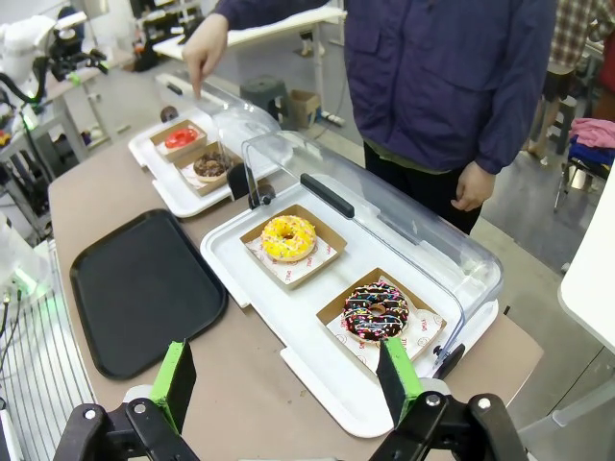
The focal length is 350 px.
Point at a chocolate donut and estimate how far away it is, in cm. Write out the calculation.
Location: (370, 326)
Edge pixels: (344, 320), (407, 303)
Size in the image = sqrt((407 - 344)**2 + (320 - 303)**2) = 65 px
True size ~ 9.2 cm
Distance from the camera = focal length * true size / size in the image = 350 * 9.2 / 65 = 49.5 cm
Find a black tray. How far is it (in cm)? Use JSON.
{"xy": [148, 293], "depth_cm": 57.8}
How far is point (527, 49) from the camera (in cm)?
37.3
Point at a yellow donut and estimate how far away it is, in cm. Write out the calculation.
Location: (289, 235)
Edge pixels: (261, 239), (315, 239)
Size in the image = 315 - 261 = 54 px
True size ~ 8.7 cm
Distance from the camera = focal length * true size / size in the image = 350 * 8.7 / 54 = 56.4 cm
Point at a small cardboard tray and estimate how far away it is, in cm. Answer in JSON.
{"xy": [330, 247], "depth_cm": 58.9}
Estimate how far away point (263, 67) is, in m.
2.30
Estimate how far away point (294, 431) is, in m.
0.42
